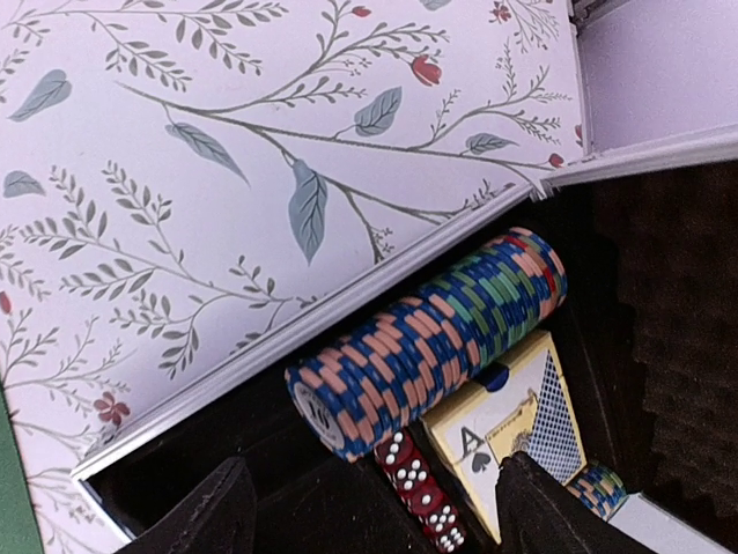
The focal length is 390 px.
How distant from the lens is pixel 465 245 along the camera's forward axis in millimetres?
145

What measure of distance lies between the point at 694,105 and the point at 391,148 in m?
0.211

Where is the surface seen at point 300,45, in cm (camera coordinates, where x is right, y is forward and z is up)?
(-3.0, 14.9, 10.0)

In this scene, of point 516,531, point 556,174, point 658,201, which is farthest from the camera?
point 556,174

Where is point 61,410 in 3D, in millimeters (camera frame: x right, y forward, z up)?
(-125, 120, -54)

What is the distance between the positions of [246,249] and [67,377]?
92mm

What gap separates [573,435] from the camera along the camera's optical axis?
0.165m

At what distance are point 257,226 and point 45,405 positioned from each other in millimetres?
118

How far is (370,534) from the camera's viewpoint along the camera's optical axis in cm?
14.4

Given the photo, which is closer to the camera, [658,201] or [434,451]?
[658,201]

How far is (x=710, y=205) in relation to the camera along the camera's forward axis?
8.7 centimetres

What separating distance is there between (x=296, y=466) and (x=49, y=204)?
142 millimetres

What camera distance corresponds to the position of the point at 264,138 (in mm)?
146

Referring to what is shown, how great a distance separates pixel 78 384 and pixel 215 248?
0.264 ft

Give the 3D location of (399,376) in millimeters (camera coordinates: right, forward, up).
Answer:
(9, 119, -31)

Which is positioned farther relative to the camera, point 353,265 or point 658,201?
point 353,265

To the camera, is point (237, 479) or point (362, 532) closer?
point (237, 479)

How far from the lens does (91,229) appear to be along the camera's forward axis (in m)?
0.125

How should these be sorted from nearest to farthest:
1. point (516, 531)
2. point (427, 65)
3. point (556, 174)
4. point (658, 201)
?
point (516, 531)
point (658, 201)
point (556, 174)
point (427, 65)

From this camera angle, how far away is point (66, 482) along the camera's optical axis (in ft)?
0.390

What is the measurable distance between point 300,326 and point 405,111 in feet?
0.345

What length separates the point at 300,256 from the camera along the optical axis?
0.151m

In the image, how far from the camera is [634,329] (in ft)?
0.505
